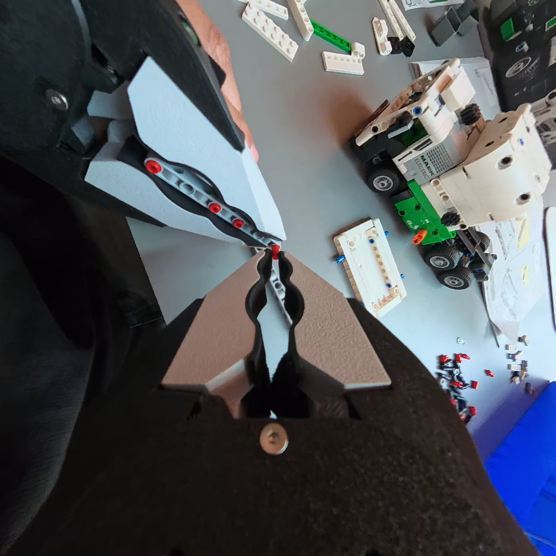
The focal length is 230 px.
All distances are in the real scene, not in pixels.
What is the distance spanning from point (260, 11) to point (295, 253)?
197 millimetres

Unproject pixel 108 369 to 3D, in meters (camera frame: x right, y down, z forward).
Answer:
(-0.153, 0.083, 0.211)

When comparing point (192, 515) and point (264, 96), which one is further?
point (264, 96)

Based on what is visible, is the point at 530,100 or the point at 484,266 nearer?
the point at 484,266

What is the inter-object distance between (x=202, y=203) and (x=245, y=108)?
0.379 ft

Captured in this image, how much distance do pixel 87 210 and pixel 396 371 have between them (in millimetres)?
311

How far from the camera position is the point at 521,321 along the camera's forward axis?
354mm

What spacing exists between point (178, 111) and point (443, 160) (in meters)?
0.19

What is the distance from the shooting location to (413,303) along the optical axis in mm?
255

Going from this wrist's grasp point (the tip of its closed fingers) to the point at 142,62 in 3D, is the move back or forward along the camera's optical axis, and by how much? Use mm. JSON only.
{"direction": "back", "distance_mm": 77}

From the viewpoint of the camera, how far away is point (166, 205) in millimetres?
119

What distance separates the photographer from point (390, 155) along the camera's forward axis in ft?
0.70

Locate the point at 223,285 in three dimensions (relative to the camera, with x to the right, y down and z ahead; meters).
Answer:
(-0.024, 0.003, 0.103)

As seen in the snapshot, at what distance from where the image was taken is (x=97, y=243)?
9.79 inches

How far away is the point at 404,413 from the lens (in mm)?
58

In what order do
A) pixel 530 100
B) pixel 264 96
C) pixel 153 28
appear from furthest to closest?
1. pixel 530 100
2. pixel 264 96
3. pixel 153 28

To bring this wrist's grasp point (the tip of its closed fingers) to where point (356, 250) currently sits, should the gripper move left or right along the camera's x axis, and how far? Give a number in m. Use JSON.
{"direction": "right", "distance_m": 0.073}

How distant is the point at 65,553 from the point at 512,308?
0.48m

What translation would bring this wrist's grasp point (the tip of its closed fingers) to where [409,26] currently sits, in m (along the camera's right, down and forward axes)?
(0.152, -0.275, 0.117)

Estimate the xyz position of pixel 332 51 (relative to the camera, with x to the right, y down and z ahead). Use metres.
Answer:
(0.052, -0.218, 0.224)

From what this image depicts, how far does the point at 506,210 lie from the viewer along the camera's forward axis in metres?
0.18

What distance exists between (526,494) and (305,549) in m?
0.38

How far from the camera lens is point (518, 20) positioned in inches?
12.10

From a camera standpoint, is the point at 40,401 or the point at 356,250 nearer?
the point at 40,401

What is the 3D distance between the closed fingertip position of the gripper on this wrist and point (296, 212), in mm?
64

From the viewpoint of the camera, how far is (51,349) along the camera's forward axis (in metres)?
0.16

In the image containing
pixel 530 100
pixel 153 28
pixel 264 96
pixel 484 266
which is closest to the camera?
pixel 153 28
